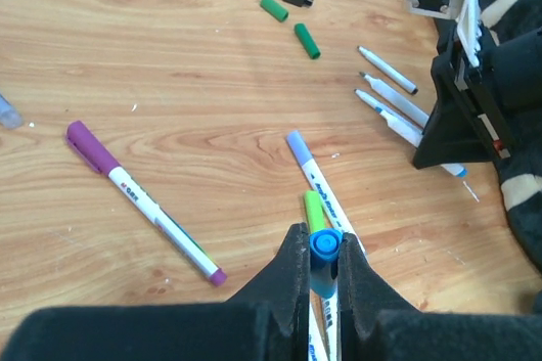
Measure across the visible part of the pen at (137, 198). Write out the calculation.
Real span ≈ 14.0 cm
Edges: (68, 126), (219, 285)
Apparent span = √((219 - 68)² + (285 - 126)²) = 219 px
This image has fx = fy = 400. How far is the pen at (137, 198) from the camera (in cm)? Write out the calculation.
Depth = focal length · real span / apparent span = 400 · 14.0 / 219 = 25.6 cm
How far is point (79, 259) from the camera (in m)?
0.23
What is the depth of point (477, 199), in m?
0.41
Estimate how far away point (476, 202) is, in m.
0.41
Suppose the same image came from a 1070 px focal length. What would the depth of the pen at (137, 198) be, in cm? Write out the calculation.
Depth = focal length · real span / apparent span = 1070 · 14.0 / 219 = 68.4 cm
